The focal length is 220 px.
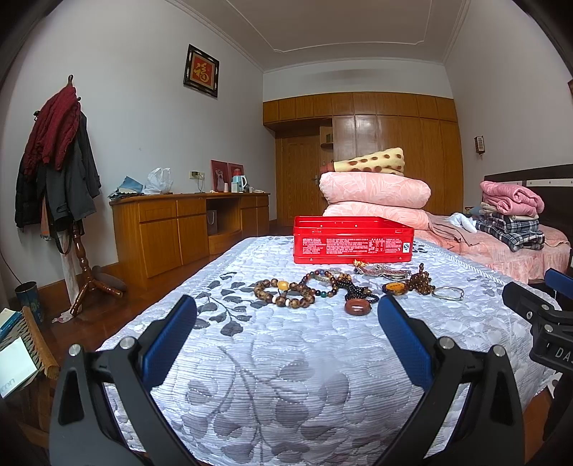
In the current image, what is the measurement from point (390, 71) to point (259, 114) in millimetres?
2644

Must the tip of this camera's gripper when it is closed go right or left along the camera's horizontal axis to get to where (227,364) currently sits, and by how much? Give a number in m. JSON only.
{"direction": "left", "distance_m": 0.046}

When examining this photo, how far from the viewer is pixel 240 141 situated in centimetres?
320.8

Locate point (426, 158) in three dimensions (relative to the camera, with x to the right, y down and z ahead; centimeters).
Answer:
(228.9, -126.8, 296.7)

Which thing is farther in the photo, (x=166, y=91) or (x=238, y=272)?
(x=166, y=91)

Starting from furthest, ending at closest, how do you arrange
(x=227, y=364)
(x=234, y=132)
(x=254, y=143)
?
(x=254, y=143), (x=234, y=132), (x=227, y=364)

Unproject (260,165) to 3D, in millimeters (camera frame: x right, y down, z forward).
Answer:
(-500, -1285, 3880)

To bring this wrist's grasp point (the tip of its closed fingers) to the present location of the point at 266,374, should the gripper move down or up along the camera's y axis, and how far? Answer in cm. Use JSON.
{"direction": "down", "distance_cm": 6.5}

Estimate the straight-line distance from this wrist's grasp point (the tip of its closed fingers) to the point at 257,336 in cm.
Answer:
8.0

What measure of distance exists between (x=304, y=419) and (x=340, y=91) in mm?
4274

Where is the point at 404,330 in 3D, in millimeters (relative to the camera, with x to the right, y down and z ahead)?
(48, 39, 75)

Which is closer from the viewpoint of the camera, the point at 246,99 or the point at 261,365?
the point at 261,365

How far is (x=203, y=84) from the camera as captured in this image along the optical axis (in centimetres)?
222.3

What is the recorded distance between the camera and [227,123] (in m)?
2.87

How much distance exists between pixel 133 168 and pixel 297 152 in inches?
129.64

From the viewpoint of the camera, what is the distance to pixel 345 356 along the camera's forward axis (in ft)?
0.50

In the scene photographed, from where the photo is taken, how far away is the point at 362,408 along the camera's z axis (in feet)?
0.34

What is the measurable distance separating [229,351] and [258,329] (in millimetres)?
42

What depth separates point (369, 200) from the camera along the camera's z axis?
1147 millimetres

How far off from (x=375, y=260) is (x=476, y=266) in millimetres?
227

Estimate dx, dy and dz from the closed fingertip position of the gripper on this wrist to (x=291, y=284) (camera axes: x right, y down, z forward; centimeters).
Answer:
(0.4, 3.0, 15.7)

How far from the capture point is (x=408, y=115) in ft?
9.59

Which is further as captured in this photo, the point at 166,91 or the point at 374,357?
the point at 166,91

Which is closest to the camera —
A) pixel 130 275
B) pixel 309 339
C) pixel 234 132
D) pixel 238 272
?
pixel 309 339

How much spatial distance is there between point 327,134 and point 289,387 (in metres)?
4.09

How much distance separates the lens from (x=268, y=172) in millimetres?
4196

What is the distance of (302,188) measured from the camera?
14.117 ft
